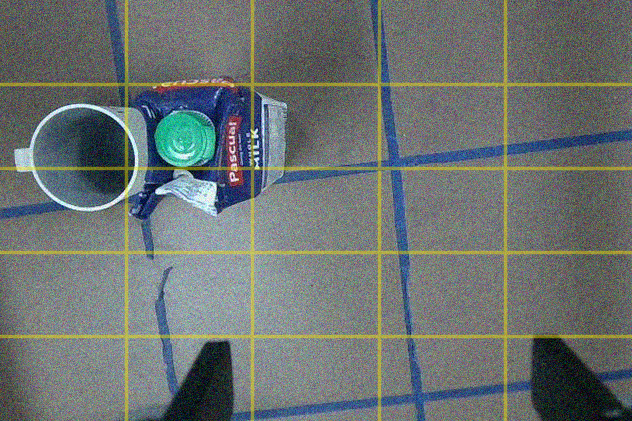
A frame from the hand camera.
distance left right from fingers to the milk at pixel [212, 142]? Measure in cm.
10.0 left
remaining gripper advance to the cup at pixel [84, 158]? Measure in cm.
29.3
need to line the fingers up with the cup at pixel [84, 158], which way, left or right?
left
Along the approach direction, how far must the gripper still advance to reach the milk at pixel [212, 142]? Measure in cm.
18.0
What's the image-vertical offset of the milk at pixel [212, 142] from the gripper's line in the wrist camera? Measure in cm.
5.6 up
